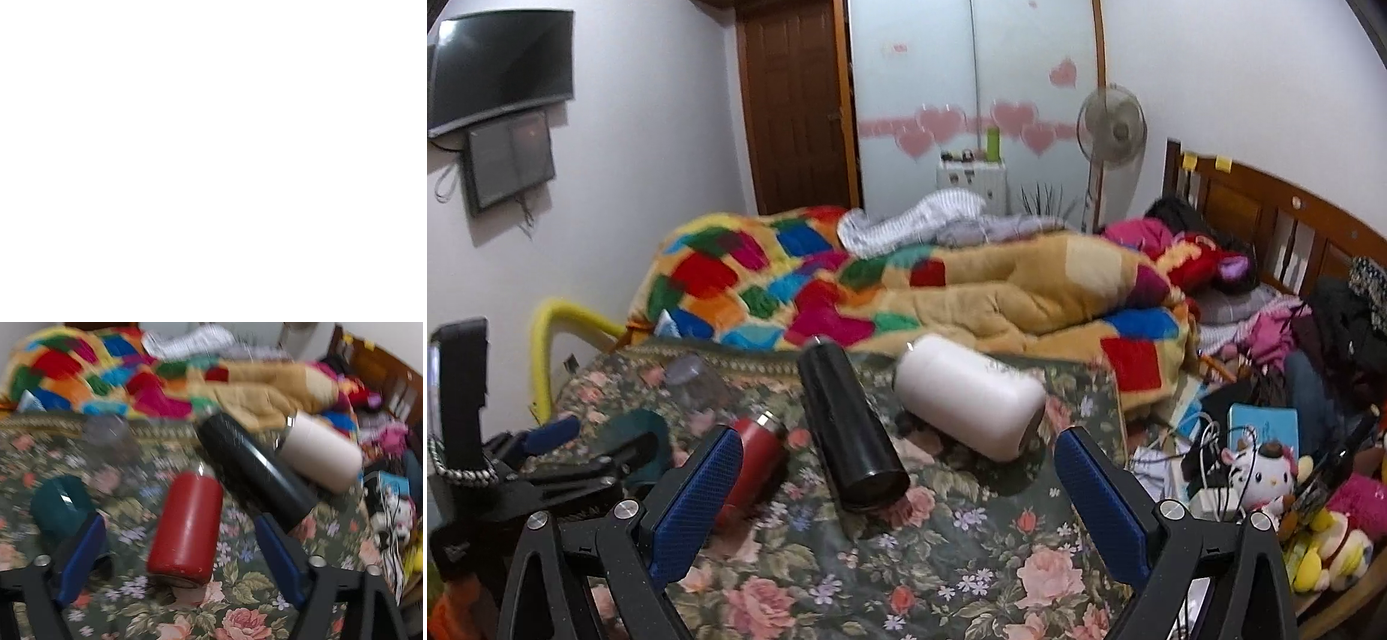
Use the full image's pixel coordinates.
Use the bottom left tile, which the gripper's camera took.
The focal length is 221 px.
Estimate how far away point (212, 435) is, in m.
0.282
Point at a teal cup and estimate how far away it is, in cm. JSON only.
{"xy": [61, 504], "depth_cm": 17.2}
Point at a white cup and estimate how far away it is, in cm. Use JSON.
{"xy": [321, 452], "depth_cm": 25.3}
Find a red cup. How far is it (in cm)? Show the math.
Position in the image: (188, 526)
Opposite edges: (158, 522), (218, 538)
Apparent size = √((218 − 158)² + (538 − 522)²) = 62 px
Physical size ≈ 5.5 cm
Distance from the camera = focal length × physical size ÷ apparent size = 221 × 5.5 ÷ 62 = 19.6 cm
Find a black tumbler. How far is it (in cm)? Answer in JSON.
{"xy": [255, 468], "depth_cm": 23.8}
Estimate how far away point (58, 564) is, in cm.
6.4
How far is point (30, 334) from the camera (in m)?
1.435
